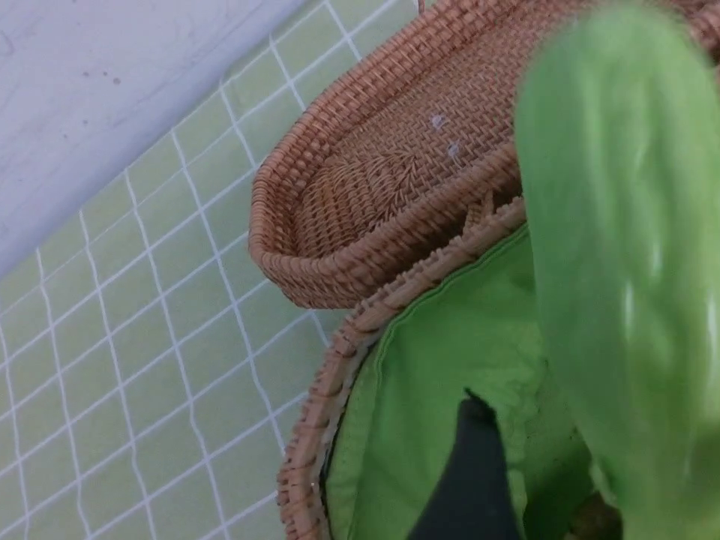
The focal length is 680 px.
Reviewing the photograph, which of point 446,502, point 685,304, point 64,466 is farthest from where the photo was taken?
point 64,466

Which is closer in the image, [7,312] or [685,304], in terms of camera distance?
[685,304]

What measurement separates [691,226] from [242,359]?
318 millimetres

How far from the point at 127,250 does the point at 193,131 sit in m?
0.10

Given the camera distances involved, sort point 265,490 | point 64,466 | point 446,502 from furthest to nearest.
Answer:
point 64,466, point 265,490, point 446,502

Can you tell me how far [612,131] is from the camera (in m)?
0.12

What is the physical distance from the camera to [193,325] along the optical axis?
1.411 ft

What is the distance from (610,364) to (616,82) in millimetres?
51

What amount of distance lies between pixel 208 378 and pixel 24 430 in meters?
0.16

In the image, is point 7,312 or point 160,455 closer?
point 160,455

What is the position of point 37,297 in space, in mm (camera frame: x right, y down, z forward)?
(-237, 20, 519)

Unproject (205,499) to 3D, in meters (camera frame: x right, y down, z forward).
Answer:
(-0.084, 0.125, 0.376)

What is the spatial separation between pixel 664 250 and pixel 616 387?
0.081 ft

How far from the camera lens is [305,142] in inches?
14.83

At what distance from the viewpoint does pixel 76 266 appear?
0.51 metres

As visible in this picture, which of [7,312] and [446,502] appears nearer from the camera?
[446,502]

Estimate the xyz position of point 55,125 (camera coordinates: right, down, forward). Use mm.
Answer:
(-201, -95, 466)

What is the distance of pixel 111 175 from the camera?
1.703 feet

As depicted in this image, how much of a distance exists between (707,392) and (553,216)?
41 mm

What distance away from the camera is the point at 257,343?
0.40 meters

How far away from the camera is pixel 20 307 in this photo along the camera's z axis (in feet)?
1.73

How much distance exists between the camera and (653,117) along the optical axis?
0.12m

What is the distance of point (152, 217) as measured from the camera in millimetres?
489
